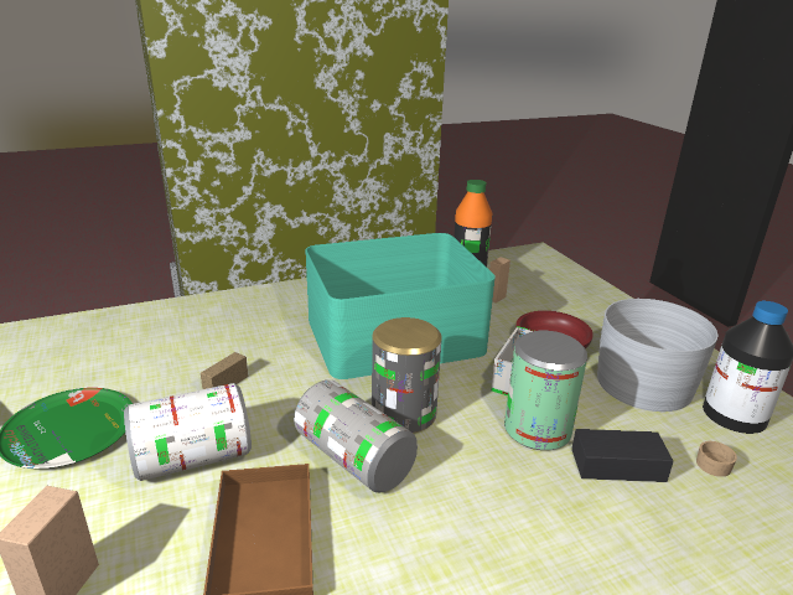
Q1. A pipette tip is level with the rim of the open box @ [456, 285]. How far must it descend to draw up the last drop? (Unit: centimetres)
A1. 11.0

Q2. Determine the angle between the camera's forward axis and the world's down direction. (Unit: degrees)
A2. 63

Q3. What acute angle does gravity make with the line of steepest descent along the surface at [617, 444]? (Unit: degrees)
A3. 90

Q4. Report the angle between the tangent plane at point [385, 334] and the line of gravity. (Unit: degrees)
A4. 90

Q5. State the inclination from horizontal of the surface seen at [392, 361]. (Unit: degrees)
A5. 90

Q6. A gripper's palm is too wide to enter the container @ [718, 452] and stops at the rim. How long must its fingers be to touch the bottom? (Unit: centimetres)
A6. 1.3

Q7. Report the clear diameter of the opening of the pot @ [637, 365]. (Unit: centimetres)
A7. 12.3

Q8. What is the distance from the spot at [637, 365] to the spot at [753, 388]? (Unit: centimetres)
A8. 11.9

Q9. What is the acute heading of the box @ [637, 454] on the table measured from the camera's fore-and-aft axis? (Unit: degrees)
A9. 89

